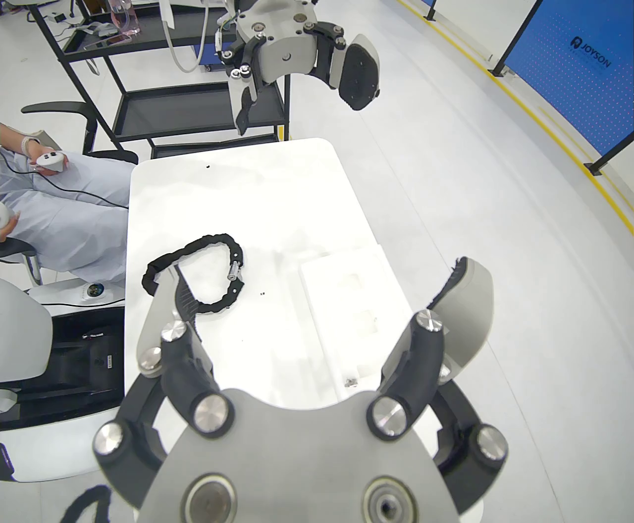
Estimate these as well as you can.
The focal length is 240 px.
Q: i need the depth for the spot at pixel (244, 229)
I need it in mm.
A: Approximately 598 mm.
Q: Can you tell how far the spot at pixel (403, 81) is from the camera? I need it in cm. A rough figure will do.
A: I'd estimate 212 cm.
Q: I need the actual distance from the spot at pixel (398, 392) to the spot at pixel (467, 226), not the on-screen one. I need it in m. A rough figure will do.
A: My estimate is 1.68 m.
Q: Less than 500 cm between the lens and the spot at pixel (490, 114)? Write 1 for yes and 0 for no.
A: 1
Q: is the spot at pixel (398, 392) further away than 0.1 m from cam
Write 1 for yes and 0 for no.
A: 0
